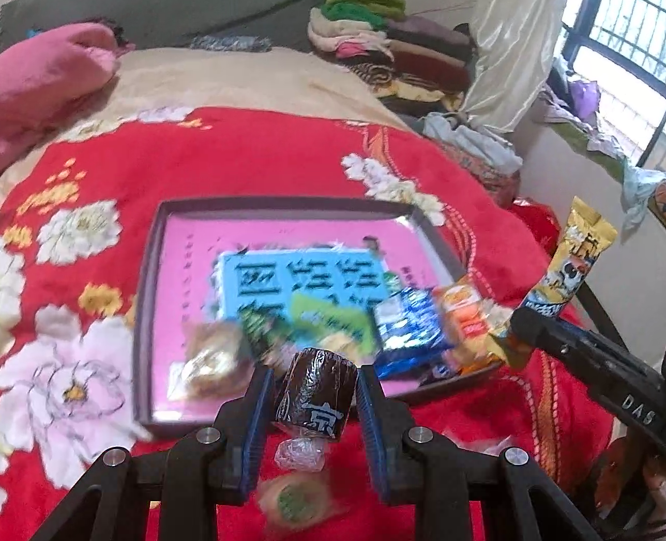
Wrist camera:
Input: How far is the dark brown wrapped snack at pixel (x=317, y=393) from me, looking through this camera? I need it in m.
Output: approximately 0.099 metres
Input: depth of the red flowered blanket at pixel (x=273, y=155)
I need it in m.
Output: approximately 0.456 metres
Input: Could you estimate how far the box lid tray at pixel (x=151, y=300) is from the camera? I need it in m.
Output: approximately 0.230 metres
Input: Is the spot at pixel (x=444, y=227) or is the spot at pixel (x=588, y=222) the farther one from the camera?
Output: the spot at pixel (x=444, y=227)
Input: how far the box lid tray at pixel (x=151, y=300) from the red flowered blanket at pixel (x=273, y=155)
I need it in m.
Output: approximately 0.306 metres
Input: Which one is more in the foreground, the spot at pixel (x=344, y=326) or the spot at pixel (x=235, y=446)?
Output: the spot at pixel (x=235, y=446)
